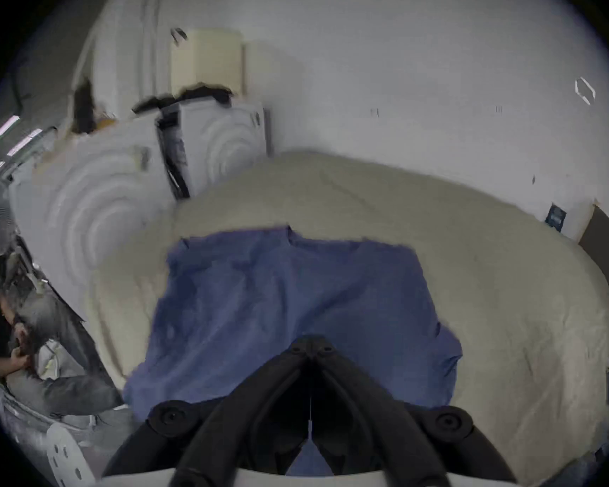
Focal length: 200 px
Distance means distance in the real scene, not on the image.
[request] I'd like to know the distance between point (411, 295) and point (332, 424). Tell me briefly.
[reply] About 24.9 cm apart.
[request] How much distance separates the camera from point (293, 314)? Tell me briefly.
[reply] Looks like 26.2 cm.
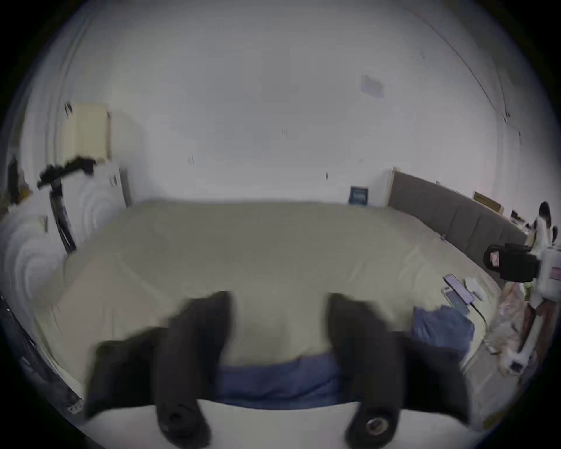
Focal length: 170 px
[request] I'd like to know the distance between point (319, 199) and point (364, 252). Tell me briefly.
[reply] About 69.5 cm apart.
[request] How much distance separates the camera from point (224, 283)? Tell me briefly.
[reply] Looks like 39.7 cm.
